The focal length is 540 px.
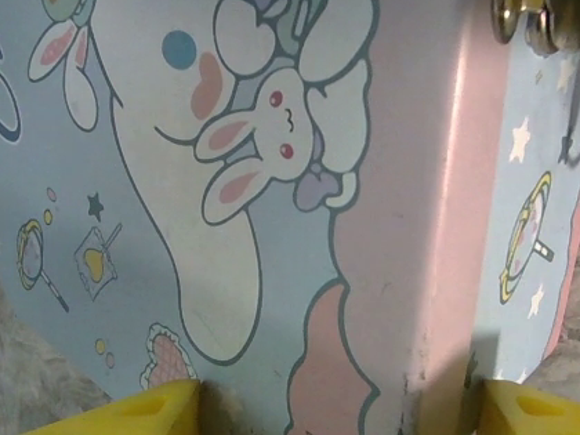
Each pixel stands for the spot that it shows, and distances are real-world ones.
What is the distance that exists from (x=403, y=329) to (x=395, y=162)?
1.9 centimetres

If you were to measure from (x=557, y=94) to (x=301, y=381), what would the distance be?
0.06 meters

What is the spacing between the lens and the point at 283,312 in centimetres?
7.4

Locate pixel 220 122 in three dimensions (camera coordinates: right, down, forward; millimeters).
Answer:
(-9, -13, 76)

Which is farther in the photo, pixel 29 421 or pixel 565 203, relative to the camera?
pixel 29 421

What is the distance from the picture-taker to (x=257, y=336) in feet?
0.26

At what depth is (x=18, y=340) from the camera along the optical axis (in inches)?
15.10

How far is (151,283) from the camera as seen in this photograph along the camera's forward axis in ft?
0.32

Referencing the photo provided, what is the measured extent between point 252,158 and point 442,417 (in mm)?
43

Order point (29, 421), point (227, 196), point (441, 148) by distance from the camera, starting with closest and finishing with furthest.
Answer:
point (441, 148), point (227, 196), point (29, 421)

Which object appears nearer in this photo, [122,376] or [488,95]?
[488,95]

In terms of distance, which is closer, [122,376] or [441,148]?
[441,148]

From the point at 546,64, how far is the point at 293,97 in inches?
1.38

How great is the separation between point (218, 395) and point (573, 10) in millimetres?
79

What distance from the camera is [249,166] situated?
0.241 feet

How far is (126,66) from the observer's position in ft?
0.29

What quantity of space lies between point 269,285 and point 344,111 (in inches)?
1.06

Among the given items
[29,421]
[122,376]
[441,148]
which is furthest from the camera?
[29,421]

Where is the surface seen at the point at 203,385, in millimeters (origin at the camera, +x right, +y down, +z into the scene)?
(-14, 28, 91)

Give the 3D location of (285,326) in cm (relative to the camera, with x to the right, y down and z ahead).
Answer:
(-0.1, 1.5, 7.5)

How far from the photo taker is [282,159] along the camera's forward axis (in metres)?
0.07

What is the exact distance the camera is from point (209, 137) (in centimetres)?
7.8

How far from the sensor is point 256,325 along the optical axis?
0.258ft
